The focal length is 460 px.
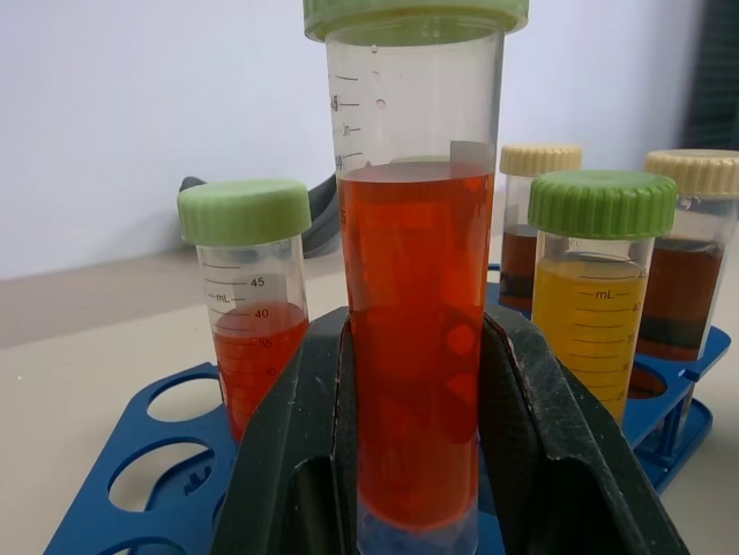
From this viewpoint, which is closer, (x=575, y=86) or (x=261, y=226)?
(x=261, y=226)

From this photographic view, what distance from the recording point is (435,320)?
7.9 centimetres

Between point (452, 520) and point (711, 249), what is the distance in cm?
13.6

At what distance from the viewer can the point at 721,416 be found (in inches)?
8.24

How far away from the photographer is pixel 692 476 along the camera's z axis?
0.581 feet

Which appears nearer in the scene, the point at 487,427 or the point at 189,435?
the point at 487,427

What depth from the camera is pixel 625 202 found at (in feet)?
0.351

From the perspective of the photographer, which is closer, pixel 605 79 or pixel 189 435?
pixel 189 435

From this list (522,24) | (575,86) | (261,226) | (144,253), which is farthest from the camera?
(575,86)

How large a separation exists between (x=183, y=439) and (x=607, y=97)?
955mm

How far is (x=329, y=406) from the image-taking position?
0.213ft

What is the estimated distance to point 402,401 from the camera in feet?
0.279

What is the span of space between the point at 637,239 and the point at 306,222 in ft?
0.282

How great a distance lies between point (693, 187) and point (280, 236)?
0.138 metres

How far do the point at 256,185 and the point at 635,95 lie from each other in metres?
1.007

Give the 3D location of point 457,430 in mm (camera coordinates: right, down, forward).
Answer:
(17, 29, 89)

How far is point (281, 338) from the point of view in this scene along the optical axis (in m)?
0.135

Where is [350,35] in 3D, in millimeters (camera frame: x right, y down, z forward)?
(-3, -38, 70)

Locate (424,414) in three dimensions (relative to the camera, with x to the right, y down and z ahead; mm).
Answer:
(10, 25, 85)

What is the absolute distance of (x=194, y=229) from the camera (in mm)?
115

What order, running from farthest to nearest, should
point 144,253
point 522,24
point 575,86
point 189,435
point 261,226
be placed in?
point 575,86
point 144,253
point 189,435
point 261,226
point 522,24

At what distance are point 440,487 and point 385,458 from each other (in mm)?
13

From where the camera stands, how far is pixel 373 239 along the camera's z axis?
7.8 cm
